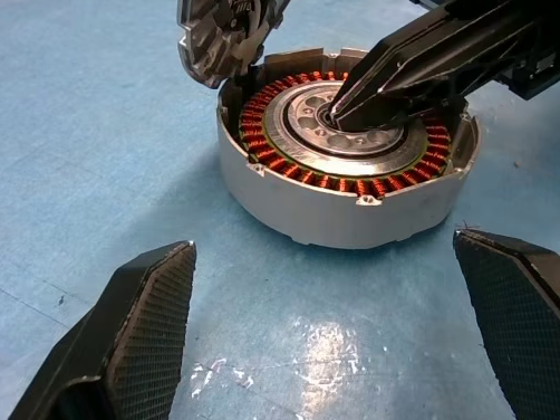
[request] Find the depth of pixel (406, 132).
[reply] Approximately 0.147 m
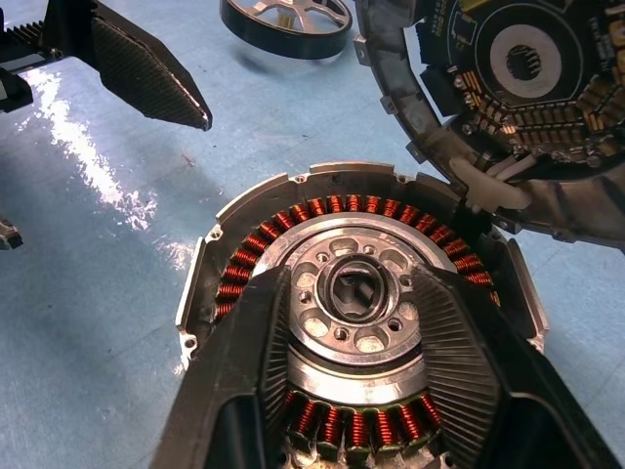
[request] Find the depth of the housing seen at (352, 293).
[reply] Approximately 0.112 m
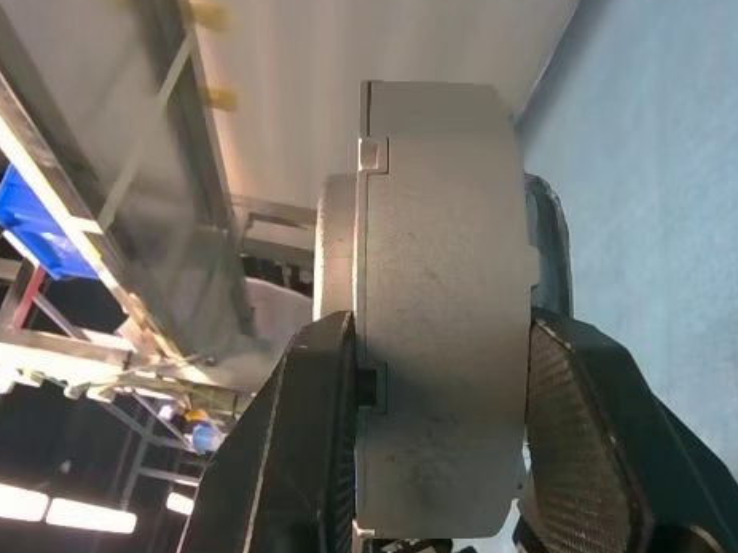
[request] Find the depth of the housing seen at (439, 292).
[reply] Approximately 0.091 m
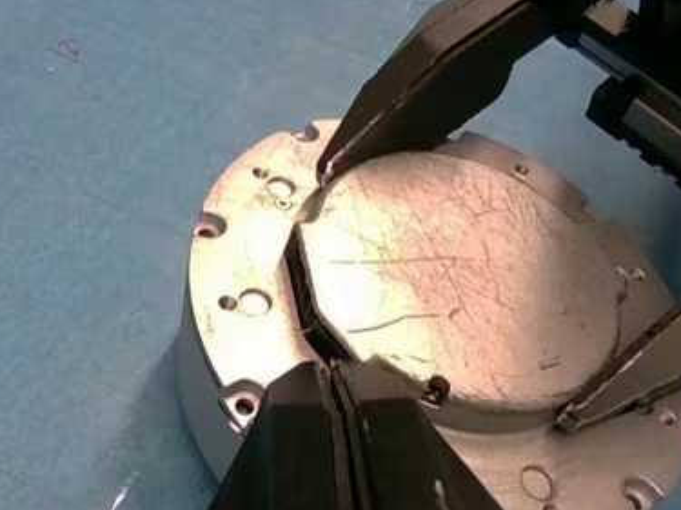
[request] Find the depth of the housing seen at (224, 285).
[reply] Approximately 0.113 m
